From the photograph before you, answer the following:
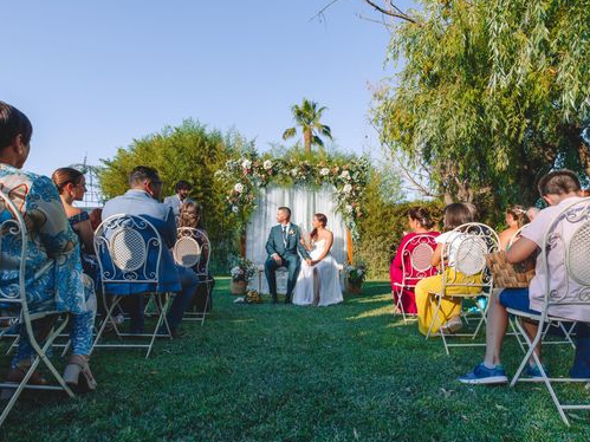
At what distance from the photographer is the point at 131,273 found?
4119 millimetres

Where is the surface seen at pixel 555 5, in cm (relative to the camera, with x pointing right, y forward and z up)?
(336, 612, 279)

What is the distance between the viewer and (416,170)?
37.7 feet

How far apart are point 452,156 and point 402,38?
8.54 ft

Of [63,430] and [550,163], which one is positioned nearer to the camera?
[63,430]

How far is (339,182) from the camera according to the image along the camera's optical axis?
12228 millimetres

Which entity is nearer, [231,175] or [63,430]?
[63,430]

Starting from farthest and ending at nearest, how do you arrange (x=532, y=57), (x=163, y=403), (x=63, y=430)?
(x=532, y=57) > (x=163, y=403) > (x=63, y=430)

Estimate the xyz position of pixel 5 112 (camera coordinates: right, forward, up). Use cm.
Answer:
(-151, 250, 57)

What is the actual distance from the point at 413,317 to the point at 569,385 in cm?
332

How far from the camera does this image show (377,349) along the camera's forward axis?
4369 millimetres

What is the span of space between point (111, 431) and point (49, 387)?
0.51 m

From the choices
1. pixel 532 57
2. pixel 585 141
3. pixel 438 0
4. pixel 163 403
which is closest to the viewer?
pixel 163 403

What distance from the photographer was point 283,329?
5526 millimetres

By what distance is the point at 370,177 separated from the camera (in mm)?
14458

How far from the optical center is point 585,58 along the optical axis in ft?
19.3

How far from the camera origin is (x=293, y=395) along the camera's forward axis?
288 cm

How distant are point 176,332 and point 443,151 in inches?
250

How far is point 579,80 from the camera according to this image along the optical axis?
5.95 meters

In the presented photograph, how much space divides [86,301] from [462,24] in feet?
24.7

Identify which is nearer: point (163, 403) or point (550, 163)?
point (163, 403)

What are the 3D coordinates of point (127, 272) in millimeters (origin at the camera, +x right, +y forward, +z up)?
(-1411, 4072, -430)

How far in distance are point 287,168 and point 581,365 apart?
940 centimetres
